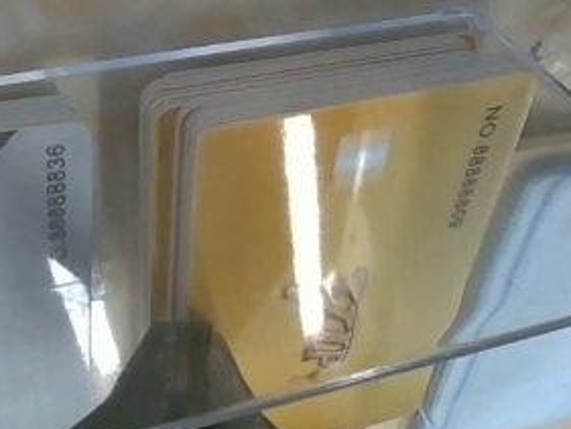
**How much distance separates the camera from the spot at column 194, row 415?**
~0.10 m

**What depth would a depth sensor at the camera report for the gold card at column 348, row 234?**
~0.14 m

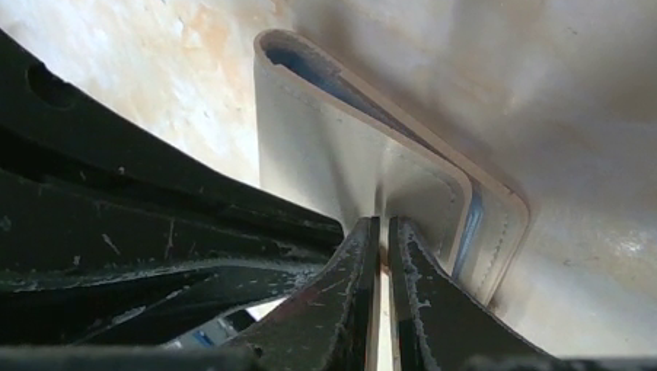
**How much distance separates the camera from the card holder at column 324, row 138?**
~0.16 m

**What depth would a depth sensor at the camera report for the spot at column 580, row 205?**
~0.12 m

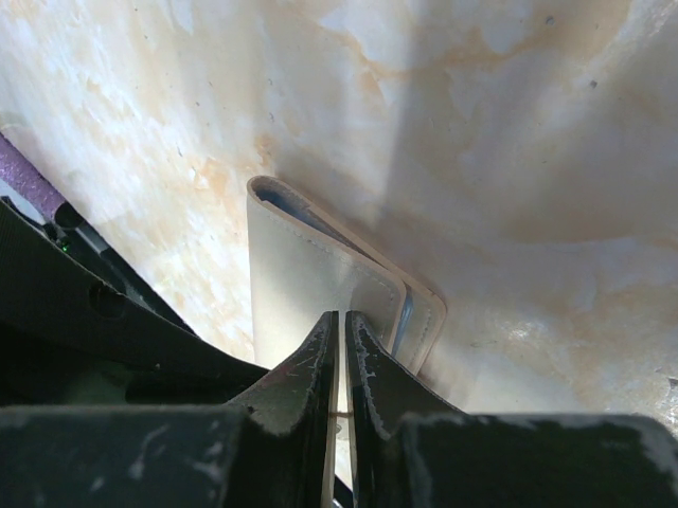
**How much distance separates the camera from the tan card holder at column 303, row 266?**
~0.16 m

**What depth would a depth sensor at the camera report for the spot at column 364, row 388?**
~0.08 m

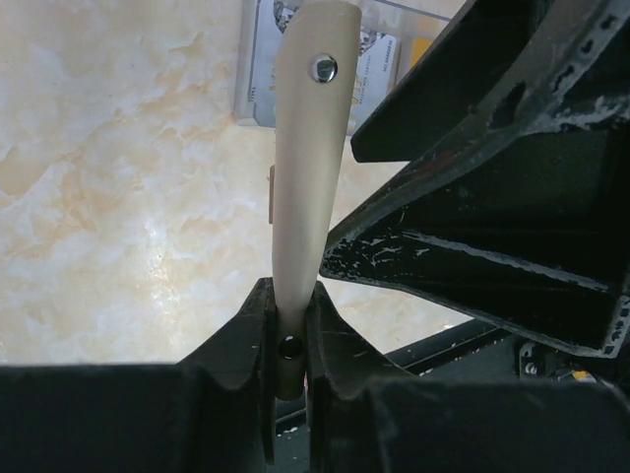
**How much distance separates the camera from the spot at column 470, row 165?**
~0.09 m

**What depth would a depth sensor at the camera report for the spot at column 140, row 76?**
~0.29 m

